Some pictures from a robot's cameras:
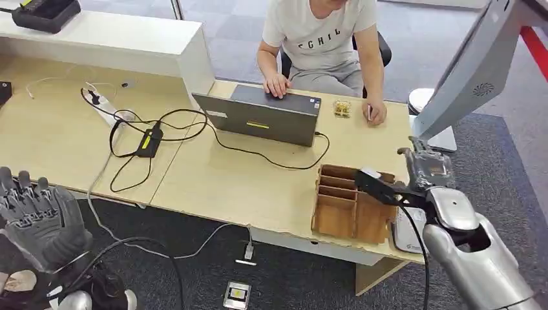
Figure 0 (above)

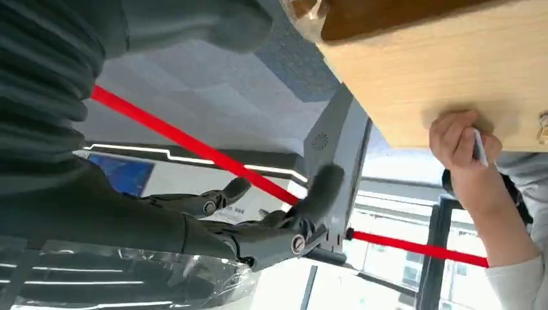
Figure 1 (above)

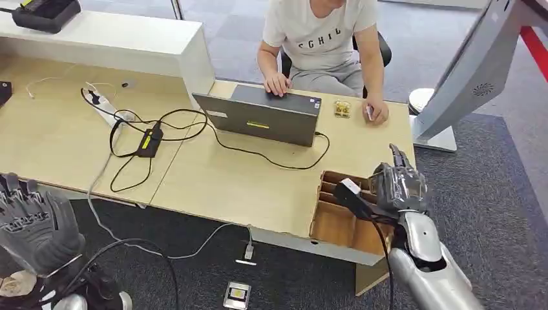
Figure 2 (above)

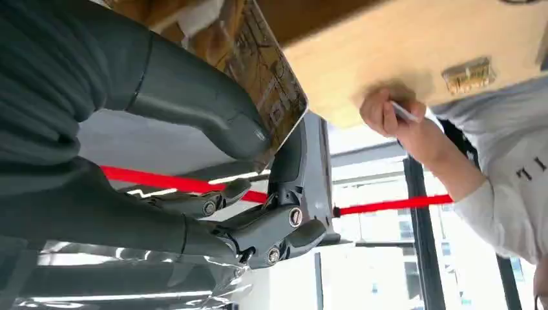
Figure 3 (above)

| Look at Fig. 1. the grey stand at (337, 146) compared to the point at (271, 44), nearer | The grey stand at (337, 146). |
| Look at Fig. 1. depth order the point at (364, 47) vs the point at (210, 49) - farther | The point at (210, 49). |
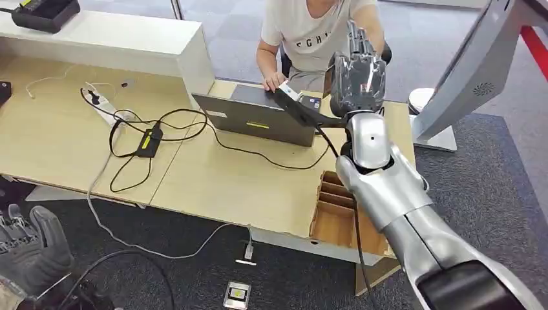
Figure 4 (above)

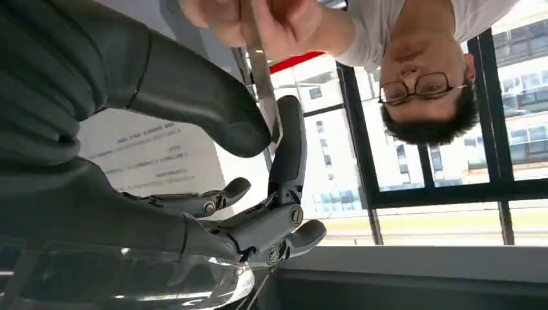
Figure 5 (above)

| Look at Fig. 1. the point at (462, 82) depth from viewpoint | 0.340 meters. |
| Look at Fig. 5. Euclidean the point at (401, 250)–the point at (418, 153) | 1.068 meters. |
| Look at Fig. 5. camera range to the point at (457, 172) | 2.822 meters. |
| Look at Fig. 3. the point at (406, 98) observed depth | 0.510 meters. |
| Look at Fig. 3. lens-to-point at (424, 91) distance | 0.486 meters. |
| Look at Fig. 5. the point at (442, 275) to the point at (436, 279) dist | 0.068 meters. |
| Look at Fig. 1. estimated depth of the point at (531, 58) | 0.277 meters. |
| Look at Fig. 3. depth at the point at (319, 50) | 0.354 meters. |
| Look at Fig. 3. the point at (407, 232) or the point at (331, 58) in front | The point at (331, 58). |
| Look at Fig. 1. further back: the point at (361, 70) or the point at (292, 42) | The point at (292, 42). |
